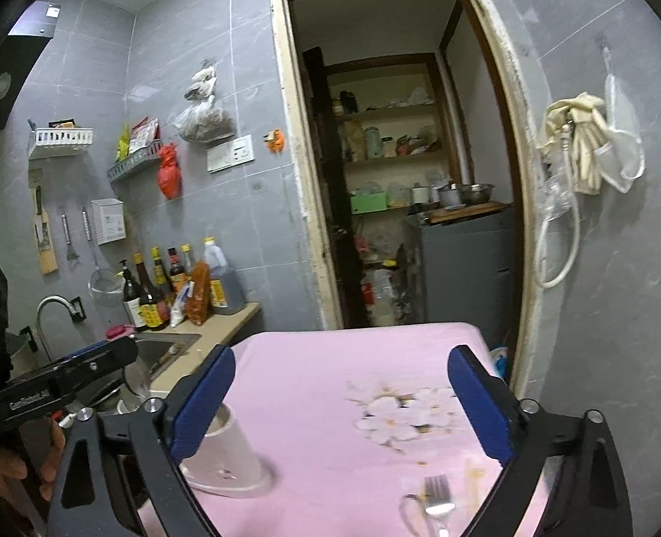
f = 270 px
Distance of point (x=476, y=312) from the lens?

116.5 cm

Need to know how much deeper point (x=119, y=299) is than point (x=387, y=355).

29.9 cm

How far into the scene is point (x=210, y=290), counting from the camera?

82.0 cm

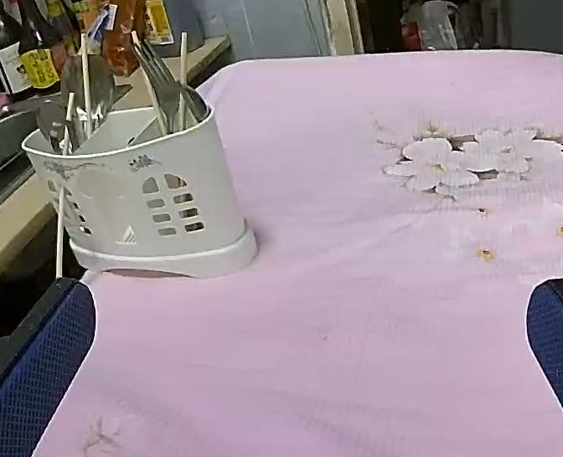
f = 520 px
Distance of point (x=151, y=135) from the lens?

42.1 cm

Need to know how much deeper point (x=358, y=226) is than point (x=317, y=363).

10.7 cm

How far into the scene is point (x=142, y=118), counting from the camera?

42.3 cm

